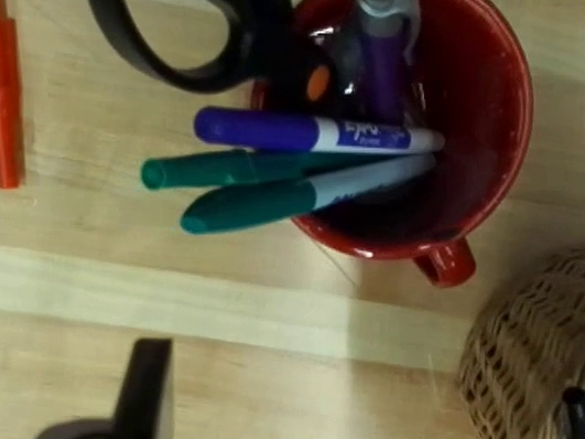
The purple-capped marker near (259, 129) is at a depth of 22.9 cm.
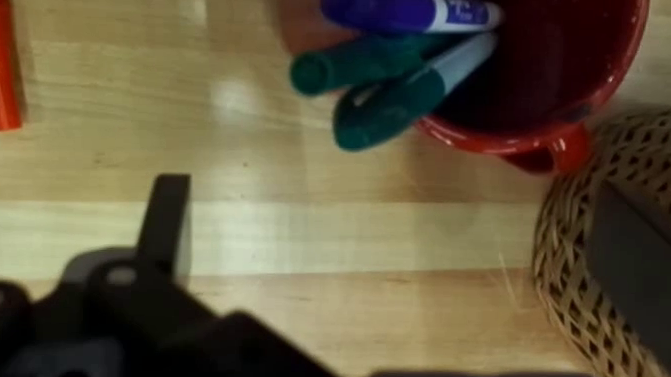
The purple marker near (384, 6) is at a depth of 15.5 cm.
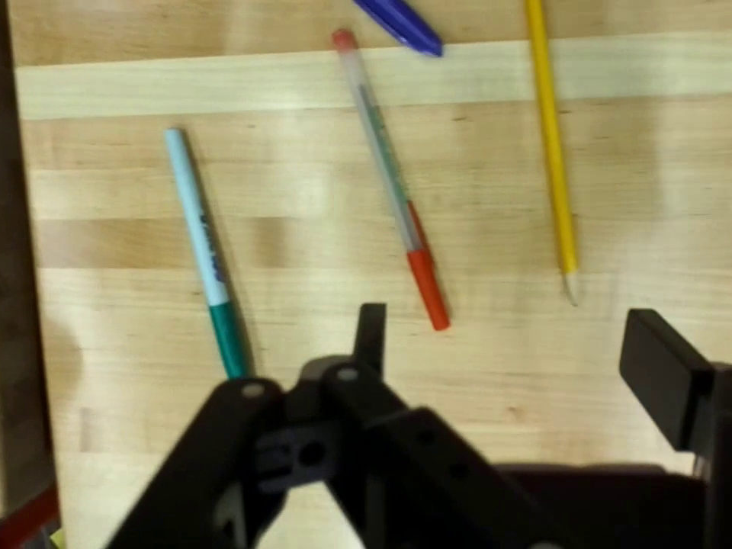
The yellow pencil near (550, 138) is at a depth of 24.9 cm.
